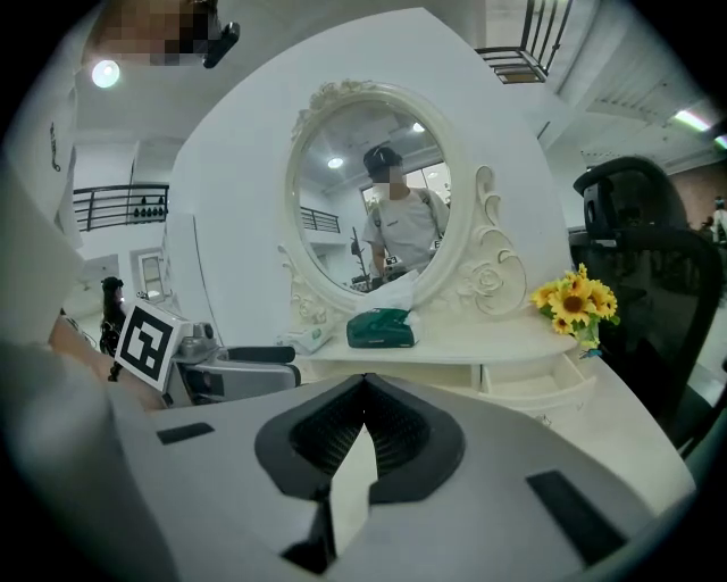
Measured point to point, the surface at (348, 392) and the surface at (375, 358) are 27 cm apart.
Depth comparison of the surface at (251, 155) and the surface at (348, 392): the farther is the surface at (251, 155).
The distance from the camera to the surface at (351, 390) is 9 cm.
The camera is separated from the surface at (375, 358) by 34 cm.
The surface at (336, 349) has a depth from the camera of 41 cm.
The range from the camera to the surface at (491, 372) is 23 cm.
